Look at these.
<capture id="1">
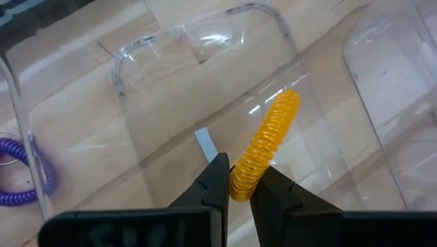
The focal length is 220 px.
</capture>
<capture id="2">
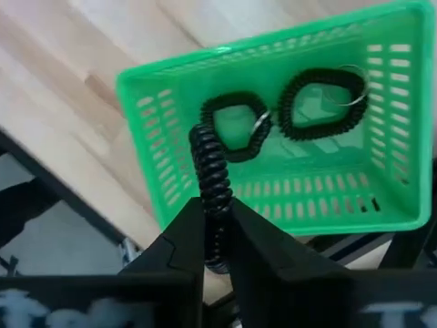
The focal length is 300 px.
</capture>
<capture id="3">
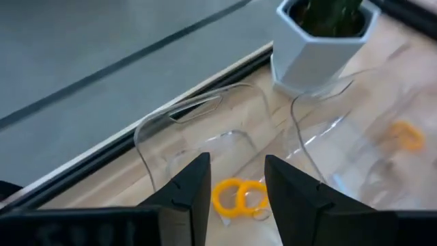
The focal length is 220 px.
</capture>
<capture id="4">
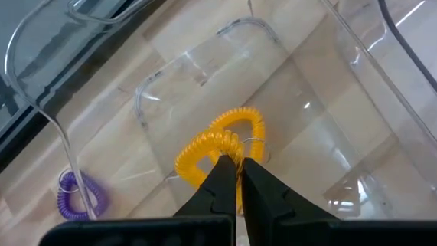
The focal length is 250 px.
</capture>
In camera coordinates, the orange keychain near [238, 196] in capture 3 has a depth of 31.4 cm.
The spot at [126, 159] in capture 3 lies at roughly 35.3 cm from the camera.
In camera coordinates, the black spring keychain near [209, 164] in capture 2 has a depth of 10.0 cm.
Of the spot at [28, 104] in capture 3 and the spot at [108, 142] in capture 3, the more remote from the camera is the spot at [28, 104] in capture 3.
